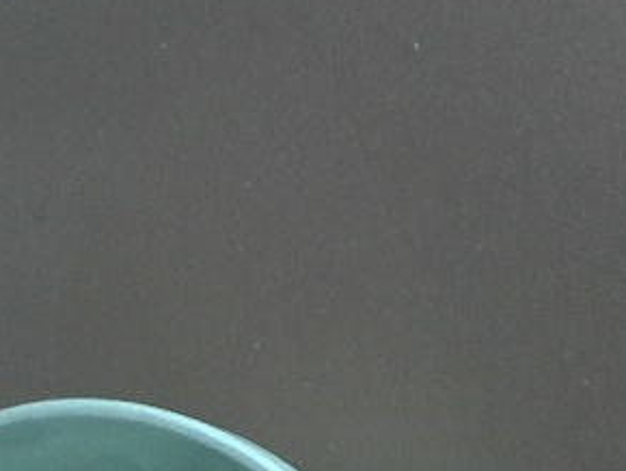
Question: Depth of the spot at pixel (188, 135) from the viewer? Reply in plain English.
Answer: That's 249 mm.

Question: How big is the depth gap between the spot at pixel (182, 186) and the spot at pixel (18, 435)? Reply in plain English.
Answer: Just about 53 mm.

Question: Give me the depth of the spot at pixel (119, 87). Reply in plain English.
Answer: I'd say 254 mm.

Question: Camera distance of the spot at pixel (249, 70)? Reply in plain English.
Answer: Somewhere near 246 mm.

